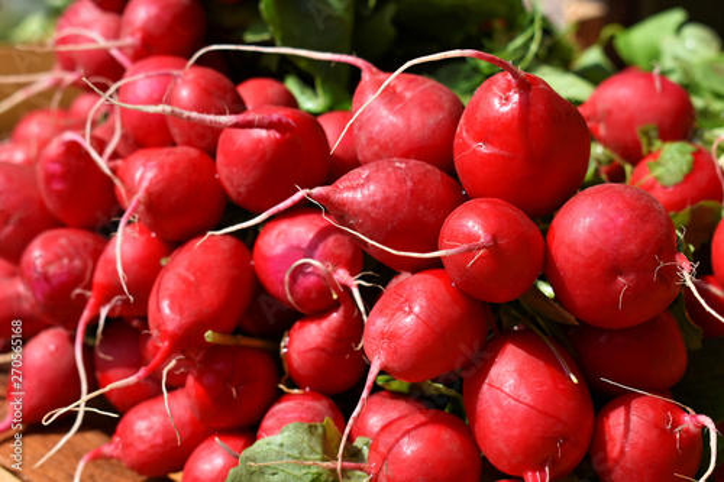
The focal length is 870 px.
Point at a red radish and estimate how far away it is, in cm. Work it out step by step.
Pixel: (391, 109)
Endpoints: (203, 48), (452, 141)
Span in pixels = sqrt((452 - 203)^2 + (141 - 48)^2) = 266 px
Physical span ≈ 7.0 cm
Depth = focal length * physical span / span in pixels = 870 * 7.0 / 266 = 22.9 cm
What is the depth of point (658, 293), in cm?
20.0
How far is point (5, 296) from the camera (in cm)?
29.6
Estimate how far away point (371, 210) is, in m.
0.209
